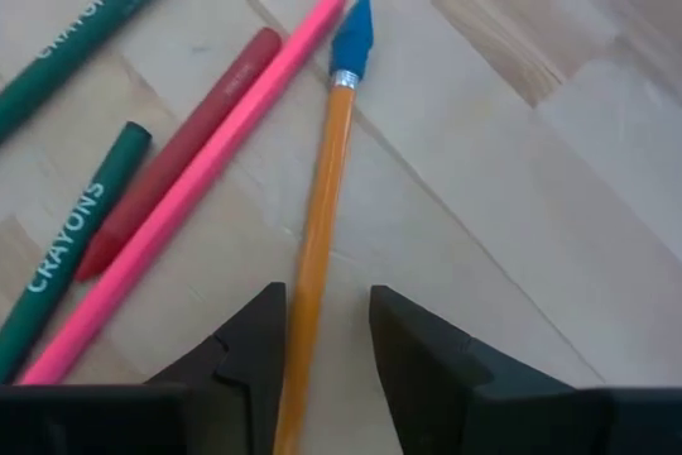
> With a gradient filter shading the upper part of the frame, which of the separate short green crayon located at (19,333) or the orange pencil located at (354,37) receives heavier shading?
the orange pencil
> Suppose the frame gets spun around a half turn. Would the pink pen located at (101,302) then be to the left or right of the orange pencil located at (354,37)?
right
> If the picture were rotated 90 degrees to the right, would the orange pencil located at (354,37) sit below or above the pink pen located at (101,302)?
below
